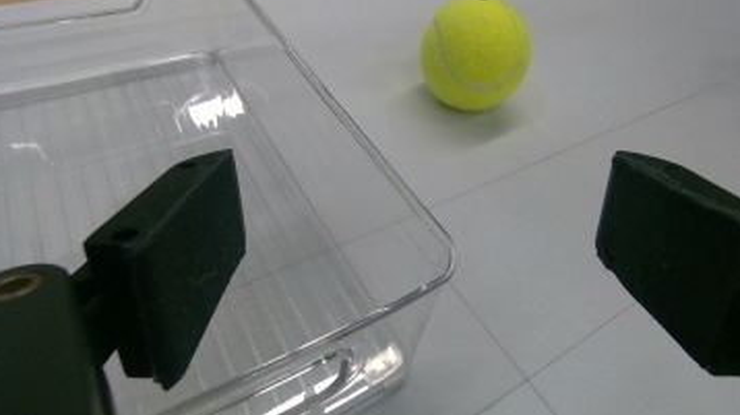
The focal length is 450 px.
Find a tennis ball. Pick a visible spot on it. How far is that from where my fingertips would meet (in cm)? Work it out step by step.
Where the fingertips would meet: at (412, 195), depth ≈ 10.8 cm
Tennis ball: at (476, 36), depth ≈ 24.3 cm
Ahead = object depth - fingertip depth = 24.3 - 10.8 = 13.5 cm
Right of the fingertips ≈ 4.1 cm
Down from the fingertips ≈ -9.3 cm
Distance = sqrt(ahead^2 + right^2 + down^2) = sqrt(13.5^2 + 4.1^2 + (-9.3)^2) = 16.9 cm
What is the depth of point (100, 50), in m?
0.291
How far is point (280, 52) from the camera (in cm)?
18.3
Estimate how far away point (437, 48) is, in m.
0.256
